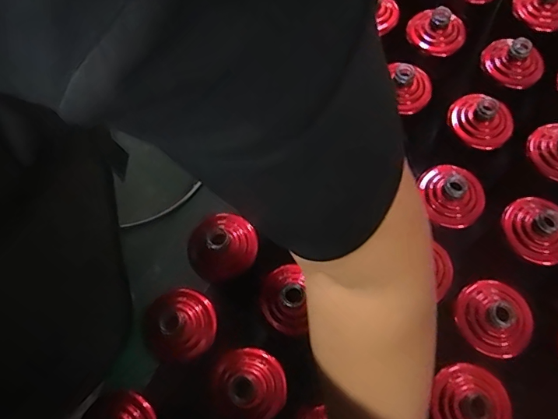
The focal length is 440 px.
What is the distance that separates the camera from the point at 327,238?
19.6 centimetres

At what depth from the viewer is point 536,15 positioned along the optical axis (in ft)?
2.02

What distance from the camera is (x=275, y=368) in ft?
1.50

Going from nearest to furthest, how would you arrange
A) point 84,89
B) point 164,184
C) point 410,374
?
point 84,89 < point 410,374 < point 164,184

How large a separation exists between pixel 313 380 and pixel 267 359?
0.12 metres

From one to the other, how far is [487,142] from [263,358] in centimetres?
37.3

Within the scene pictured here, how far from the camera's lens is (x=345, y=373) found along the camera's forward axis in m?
0.27

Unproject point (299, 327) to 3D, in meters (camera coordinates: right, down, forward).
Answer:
(0.022, 0.125, 0.471)

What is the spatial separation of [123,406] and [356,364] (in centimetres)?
30.3

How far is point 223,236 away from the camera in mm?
501

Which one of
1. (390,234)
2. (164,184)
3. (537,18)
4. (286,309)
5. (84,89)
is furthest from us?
(164,184)

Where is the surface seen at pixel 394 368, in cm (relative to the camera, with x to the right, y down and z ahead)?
(6.4, 8.8, 24.4)

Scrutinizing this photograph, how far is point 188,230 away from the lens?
941 mm

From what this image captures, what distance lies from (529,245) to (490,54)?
0.914ft

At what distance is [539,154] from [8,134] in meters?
0.56

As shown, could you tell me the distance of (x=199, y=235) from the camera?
1.648ft

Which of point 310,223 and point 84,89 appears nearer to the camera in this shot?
point 84,89

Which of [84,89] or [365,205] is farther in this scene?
[365,205]

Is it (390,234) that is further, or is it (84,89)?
(390,234)

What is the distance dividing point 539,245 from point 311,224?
0.41 m

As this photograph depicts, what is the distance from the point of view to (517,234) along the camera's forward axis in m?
0.50

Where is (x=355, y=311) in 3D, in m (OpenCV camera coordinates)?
(0.043, 0.057, 0.247)

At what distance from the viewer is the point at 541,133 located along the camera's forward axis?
1.819ft
